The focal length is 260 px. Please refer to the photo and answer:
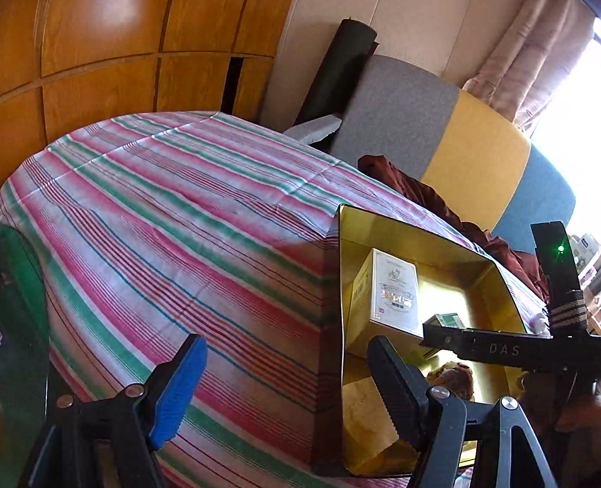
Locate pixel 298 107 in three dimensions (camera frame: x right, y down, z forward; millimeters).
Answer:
(-1, -719, 1247)

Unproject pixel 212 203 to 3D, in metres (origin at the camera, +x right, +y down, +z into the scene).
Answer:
(-0.113, -0.055, 0.326)

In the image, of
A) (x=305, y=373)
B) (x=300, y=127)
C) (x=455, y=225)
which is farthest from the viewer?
(x=300, y=127)

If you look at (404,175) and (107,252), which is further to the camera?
(404,175)

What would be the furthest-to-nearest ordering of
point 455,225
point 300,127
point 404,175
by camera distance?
point 300,127 → point 404,175 → point 455,225

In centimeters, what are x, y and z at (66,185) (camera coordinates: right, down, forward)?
(-35.1, -10.0, 27.4)

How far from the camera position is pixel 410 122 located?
2.837ft

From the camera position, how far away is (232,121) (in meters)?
0.577

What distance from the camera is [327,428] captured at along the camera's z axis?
0.131 metres

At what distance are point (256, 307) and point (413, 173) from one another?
909 millimetres

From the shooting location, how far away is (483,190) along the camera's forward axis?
835mm

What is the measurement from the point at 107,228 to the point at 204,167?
0.630 ft

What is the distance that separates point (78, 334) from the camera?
150 mm

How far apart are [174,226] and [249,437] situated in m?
0.231

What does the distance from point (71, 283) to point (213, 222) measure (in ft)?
0.584

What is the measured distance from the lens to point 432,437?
0.162 ft

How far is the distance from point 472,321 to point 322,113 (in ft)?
3.247

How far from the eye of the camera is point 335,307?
196 mm

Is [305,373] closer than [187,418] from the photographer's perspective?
No

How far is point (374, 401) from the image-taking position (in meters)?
0.152

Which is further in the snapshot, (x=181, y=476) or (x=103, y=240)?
(x=103, y=240)

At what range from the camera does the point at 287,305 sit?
0.791 feet

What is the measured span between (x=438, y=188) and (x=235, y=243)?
900 millimetres
